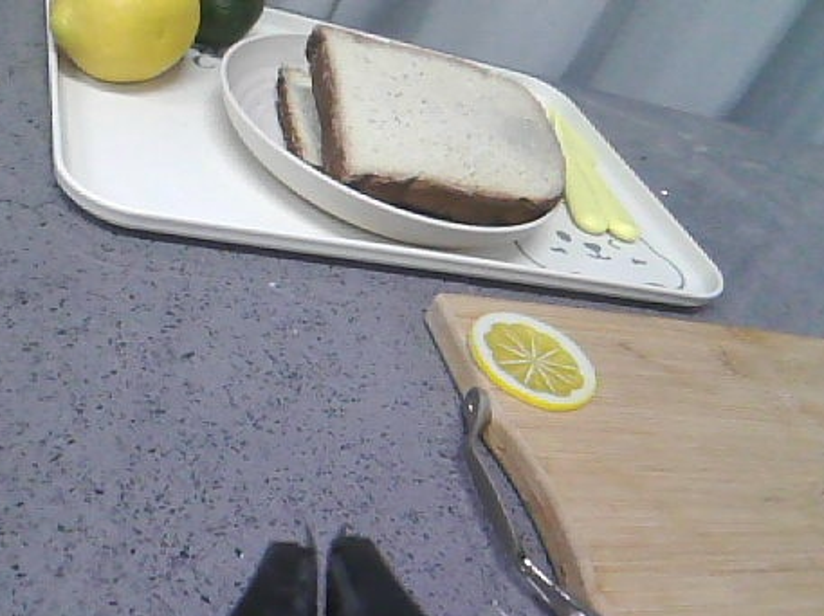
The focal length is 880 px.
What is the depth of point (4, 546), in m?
0.255
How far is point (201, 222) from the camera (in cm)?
38.5
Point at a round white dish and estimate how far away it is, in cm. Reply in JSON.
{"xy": [251, 63], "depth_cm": 50.9}
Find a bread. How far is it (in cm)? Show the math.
Pixel: (435, 134)
Endpoints: (316, 104), (562, 165)
Span in pixels = sqrt((562 - 316)^2 + (165 - 104)^2) = 253 px
True span: about 13.8 cm
Distance = focal length * true span / span in pixels = 880 * 13.8 / 253 = 48.0 cm
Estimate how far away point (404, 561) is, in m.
0.299
